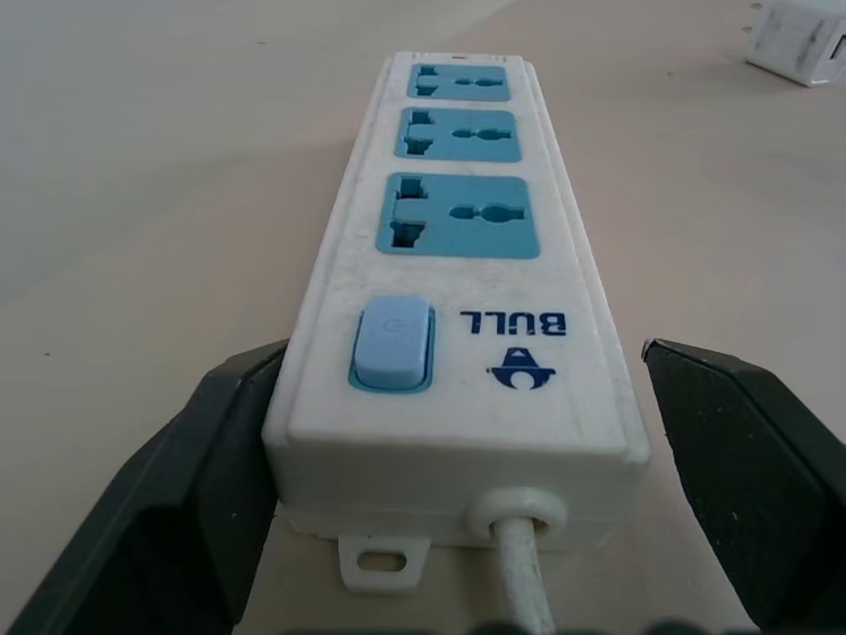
> is the blue switch too wide for a gripper opening of 30 mm? (yes/no)
no
> i want the power strip near <454, 397> where the blue switch near <391, 353> is. how far left/right, up/down and forward/back in camera terms? I need it in mm.
9 mm left, 6 mm up, 2 mm forward
